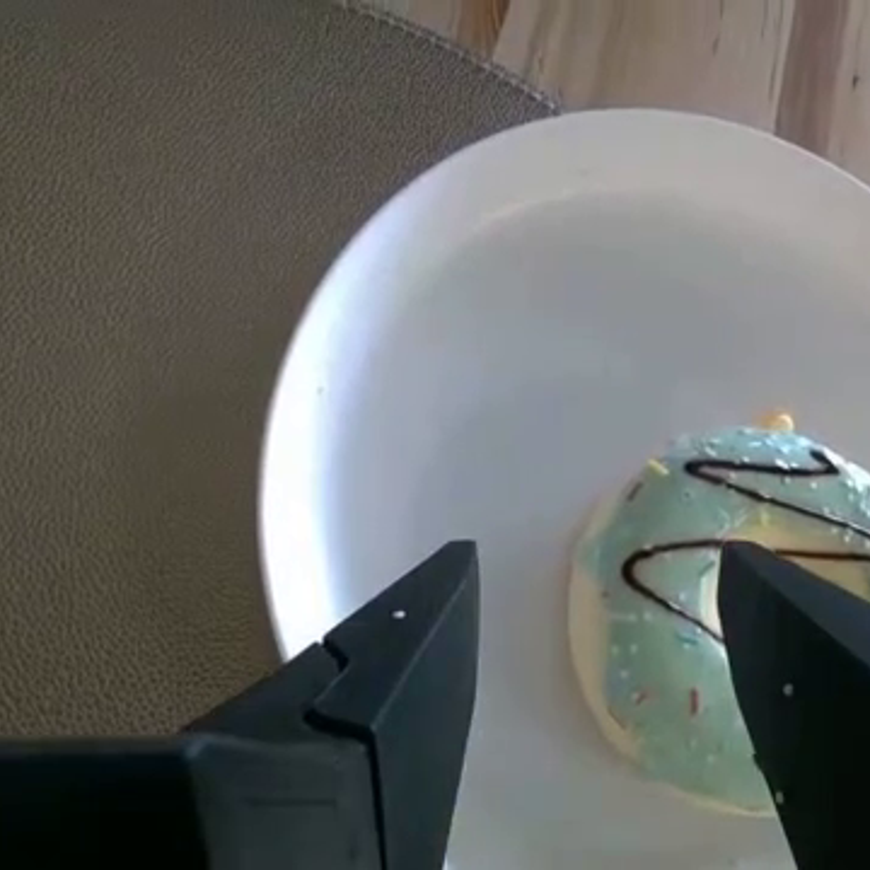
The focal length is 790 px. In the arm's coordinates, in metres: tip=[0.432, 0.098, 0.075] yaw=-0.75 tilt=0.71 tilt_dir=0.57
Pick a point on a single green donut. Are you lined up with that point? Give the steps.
Single green donut: pixel (665, 673)
Going straight down, the gripper lands at: (520, 618)
Offset right in the picture ≈ 0.024 m
Offset up in the picture ≈ -0.012 m
Picture right, in the arm's axes = (cos(yaw), sin(yaw)) = (cos(-0.75), sin(-0.75)) = (0.732, -0.682)
Picture up, in the arm's axes = (-sin(yaw), cos(yaw)) = (0.682, 0.732)
Move = offset right · picture right + offset up · picture up = 0.024 · (0.732, -0.682) + (-0.012) · (0.682, 0.732) = (0.009, -0.025) m
New position = tip + move = (0.432, 0.098) + (0.009, -0.025) = (0.441, 0.073) m
Length of the move = √(0.009² + (-0.025)²) = 0.027 m
Lined up (within 0.02 m)? 0.027 ≥ 0.02, so no
